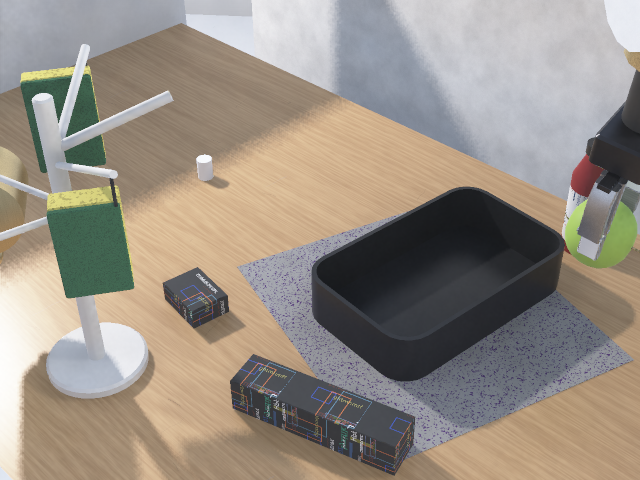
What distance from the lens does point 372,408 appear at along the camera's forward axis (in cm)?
93.1

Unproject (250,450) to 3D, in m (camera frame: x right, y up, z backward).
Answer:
(-0.069, -0.210, -0.946)

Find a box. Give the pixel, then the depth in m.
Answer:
[196,297], 1.092 m

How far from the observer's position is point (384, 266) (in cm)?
117.0

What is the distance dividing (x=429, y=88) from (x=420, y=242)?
519 mm

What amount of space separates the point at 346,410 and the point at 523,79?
0.759m

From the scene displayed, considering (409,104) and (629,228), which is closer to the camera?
(629,228)

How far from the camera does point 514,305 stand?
108.1cm

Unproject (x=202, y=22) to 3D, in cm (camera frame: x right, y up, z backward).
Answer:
(-41.6, 77.0, -335.1)

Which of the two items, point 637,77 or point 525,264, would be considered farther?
point 525,264

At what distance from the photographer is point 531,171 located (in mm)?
1562

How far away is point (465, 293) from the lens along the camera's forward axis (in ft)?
3.700

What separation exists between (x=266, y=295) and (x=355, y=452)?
0.885 ft

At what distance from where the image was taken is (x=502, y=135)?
157.2 cm

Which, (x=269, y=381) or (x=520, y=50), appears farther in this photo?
(x=520, y=50)

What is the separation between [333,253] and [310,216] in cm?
17.2

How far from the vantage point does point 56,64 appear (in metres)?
1.598

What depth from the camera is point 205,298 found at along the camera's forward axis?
1090mm
